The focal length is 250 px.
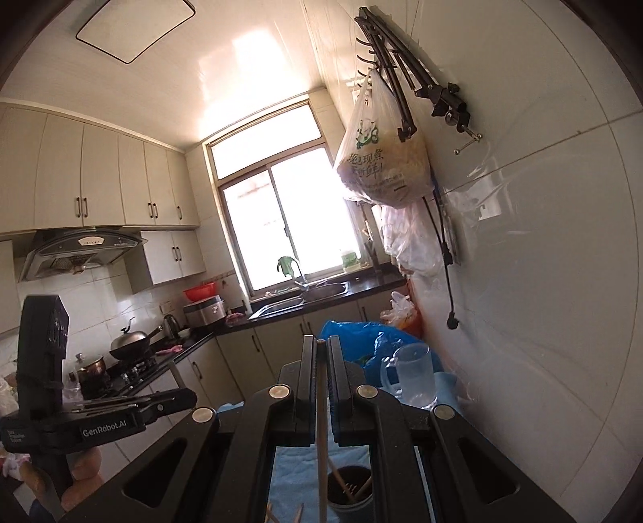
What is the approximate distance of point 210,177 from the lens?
2.146 meters

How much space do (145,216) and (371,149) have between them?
5.688 ft

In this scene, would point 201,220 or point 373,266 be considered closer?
point 373,266

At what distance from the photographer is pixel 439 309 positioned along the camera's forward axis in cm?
84.6

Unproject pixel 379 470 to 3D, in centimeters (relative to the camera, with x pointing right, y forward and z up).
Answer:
(1.7, 5.0, -5.1)

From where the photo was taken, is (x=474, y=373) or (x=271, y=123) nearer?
(x=474, y=373)

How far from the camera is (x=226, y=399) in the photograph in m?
1.622

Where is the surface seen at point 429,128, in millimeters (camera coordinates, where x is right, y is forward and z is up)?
(241, 415, 320)

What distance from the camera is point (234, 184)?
2228 millimetres

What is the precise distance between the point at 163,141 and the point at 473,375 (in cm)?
275.7

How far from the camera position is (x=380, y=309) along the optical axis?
1521 mm

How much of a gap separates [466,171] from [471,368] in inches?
21.49

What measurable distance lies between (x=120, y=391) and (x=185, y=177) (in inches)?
80.48

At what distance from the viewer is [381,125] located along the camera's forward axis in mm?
471

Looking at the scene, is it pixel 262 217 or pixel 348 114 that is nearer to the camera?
pixel 348 114

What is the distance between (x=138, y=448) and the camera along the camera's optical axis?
0.749m

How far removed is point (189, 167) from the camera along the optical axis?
214.8cm
